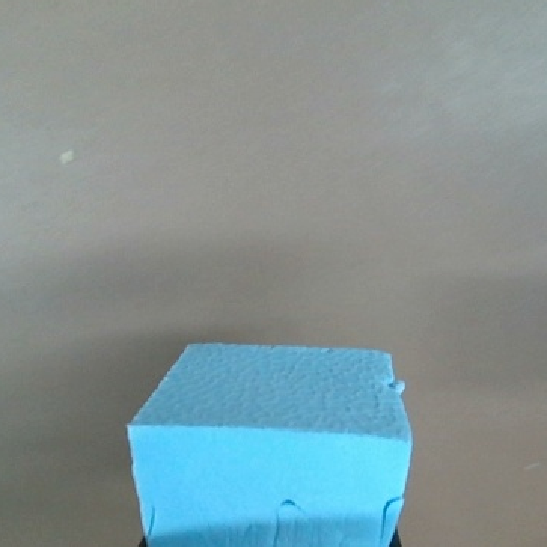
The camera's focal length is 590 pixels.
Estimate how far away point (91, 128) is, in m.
0.298
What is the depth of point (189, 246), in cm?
31.1
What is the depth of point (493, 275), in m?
0.307
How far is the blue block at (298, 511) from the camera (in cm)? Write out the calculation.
Actual span ≈ 5.3 cm
Endpoints: (141, 507), (398, 515)
Apparent span = sqrt((398 - 141)^2 + (515 - 507)^2) = 257 px
Distance from the camera = focal length * actual span / apparent span = 590 * 5.3 / 257 = 12.2 cm
